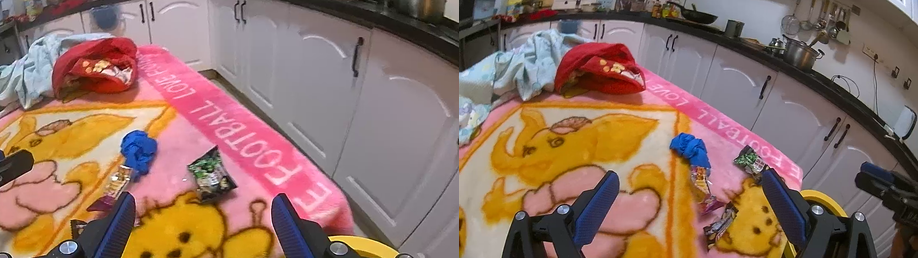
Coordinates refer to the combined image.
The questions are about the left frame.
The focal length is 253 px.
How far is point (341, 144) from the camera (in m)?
0.800
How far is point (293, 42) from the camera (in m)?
0.904
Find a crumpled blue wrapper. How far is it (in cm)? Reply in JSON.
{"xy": [139, 150], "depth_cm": 34.2}
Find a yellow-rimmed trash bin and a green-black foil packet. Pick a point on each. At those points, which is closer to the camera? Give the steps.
Yellow-rimmed trash bin: pixel (361, 245), depth ≈ 26.5 cm
Green-black foil packet: pixel (212, 175), depth ≈ 31.3 cm
Depths: 26.5 < 31.3
Closer to the camera: yellow-rimmed trash bin
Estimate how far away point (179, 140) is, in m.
0.395
